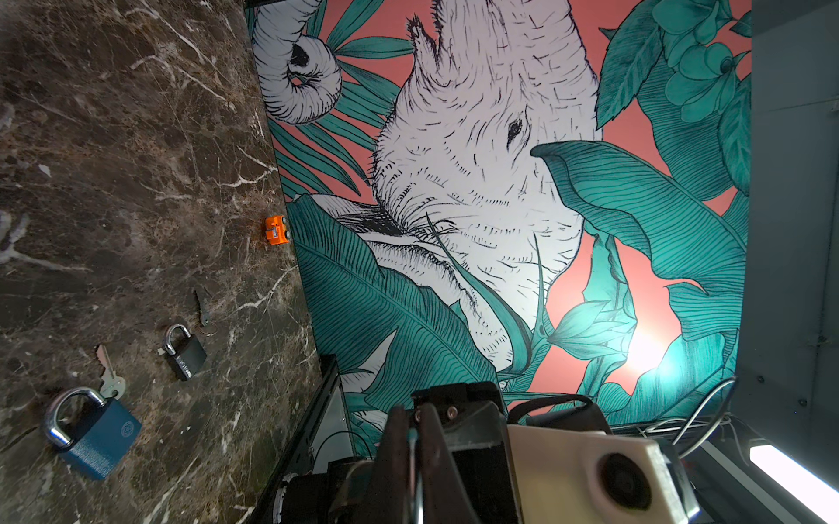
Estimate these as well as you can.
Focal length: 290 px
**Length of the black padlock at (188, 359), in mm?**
50 mm

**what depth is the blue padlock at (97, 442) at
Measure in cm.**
20.4 cm

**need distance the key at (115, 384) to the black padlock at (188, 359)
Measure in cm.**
6.0 cm

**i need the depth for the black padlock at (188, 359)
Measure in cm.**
28.8 cm

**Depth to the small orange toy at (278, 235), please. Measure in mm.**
479 mm

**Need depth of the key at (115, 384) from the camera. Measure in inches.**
9.1 in

